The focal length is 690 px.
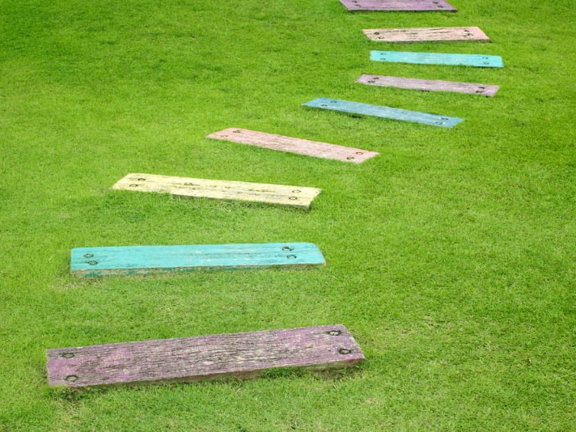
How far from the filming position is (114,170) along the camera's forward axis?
5.86 m

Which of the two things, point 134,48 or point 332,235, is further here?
point 134,48

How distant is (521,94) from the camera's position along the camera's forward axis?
7.68 meters

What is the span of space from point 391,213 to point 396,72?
360 centimetres

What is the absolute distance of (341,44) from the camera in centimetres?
917

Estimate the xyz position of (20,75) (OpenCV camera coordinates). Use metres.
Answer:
(-3.06, -1.61, 7.98)

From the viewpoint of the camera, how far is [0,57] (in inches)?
331

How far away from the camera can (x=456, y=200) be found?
544cm

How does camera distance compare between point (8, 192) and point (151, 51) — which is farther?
point (151, 51)

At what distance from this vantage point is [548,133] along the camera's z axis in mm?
6700

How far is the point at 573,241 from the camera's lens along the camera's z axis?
486cm

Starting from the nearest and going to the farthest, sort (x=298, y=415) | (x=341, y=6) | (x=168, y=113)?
(x=298, y=415) → (x=168, y=113) → (x=341, y=6)

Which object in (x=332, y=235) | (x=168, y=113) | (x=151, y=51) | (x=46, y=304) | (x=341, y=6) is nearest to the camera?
(x=46, y=304)

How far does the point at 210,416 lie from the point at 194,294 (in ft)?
3.53

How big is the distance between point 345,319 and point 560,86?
5250mm

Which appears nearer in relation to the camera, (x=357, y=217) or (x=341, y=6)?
(x=357, y=217)

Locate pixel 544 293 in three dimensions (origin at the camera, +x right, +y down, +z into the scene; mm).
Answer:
(1580, 475, 4253)

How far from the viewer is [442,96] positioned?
766 cm

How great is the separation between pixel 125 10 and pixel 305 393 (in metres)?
7.74

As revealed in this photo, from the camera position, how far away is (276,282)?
428cm

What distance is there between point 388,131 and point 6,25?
215 inches

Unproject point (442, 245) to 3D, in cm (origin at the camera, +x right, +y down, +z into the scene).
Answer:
(106, 20, 478)

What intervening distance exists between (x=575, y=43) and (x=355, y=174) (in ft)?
17.2
